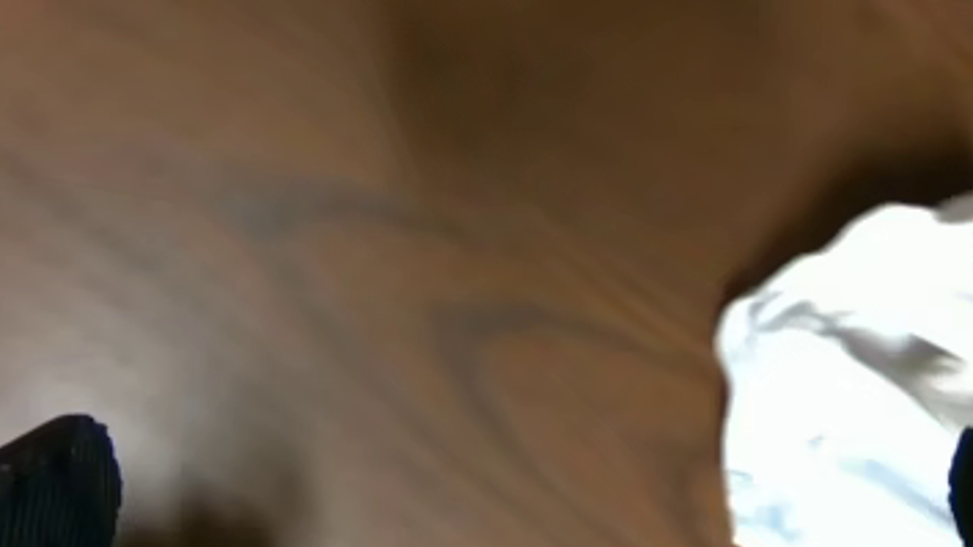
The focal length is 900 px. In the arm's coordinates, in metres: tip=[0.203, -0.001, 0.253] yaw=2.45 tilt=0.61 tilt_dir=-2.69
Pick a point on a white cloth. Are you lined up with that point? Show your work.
White cloth: at (913, 358)
Where the gripper would land if it went straight down: (344, 288)
Gap right in the picture ≈ 0.222 m
Gap up in the picture ≈ -0.025 m
Picture right, in the arm's axes = (cos(yaw), sin(yaw)) = (cos(2.45), sin(2.45)) = (-0.770, 0.638)
Picture up, in the arm's axes = (-sin(yaw), cos(yaw)) = (-0.638, -0.770)
Move = gap right × picture right + gap up × picture up = 0.222 × (-0.770, 0.638) + (-0.025) × (-0.638, -0.770) = (-0.155, 0.161) m
Target = tip + move = (0.203, -0.001) + (-0.155, 0.161) = (0.048, 0.160) m
Distance to move = √((-0.155)² + 0.161²) = 0.223 m
Lined up (within 0.02 m)? 0.223 ≥ 0.02, so no
